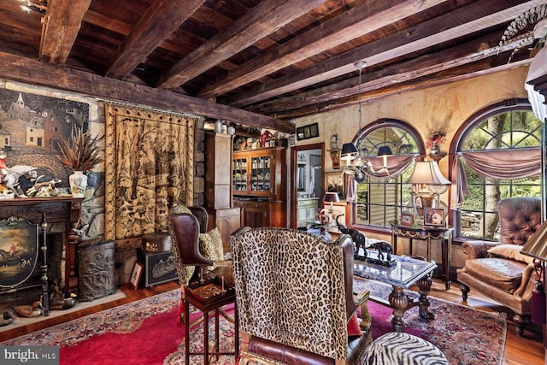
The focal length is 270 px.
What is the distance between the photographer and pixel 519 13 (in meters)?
2.04

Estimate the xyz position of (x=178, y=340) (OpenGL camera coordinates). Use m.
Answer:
(-0.85, -1.40, -2.38)

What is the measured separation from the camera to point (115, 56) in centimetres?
287

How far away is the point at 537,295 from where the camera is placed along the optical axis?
2.19 m

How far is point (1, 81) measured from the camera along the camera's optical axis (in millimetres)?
2904

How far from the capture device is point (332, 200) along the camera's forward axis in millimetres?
4164

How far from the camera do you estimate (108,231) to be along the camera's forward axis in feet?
11.8

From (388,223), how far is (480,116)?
2.16m

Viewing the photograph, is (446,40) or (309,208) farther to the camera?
(309,208)

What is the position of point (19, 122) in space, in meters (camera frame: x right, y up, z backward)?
(-2.83, 0.67, -2.99)

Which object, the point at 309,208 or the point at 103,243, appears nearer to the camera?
the point at 103,243

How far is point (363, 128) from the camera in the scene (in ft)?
16.0

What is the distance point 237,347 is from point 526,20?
296cm

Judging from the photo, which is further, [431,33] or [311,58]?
[311,58]

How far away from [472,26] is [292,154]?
158 inches

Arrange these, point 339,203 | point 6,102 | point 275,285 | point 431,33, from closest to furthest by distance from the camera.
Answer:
point 275,285 → point 431,33 → point 6,102 → point 339,203

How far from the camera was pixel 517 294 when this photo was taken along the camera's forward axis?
2.57 metres

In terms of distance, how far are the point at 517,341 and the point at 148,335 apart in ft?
11.0

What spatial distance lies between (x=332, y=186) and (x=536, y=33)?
3.91 meters

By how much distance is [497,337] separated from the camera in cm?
246

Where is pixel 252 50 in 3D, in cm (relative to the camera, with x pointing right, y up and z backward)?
(-23, 147, -301)

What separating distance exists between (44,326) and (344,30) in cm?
394

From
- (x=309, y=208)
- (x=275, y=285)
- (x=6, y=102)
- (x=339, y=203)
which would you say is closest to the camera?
(x=275, y=285)
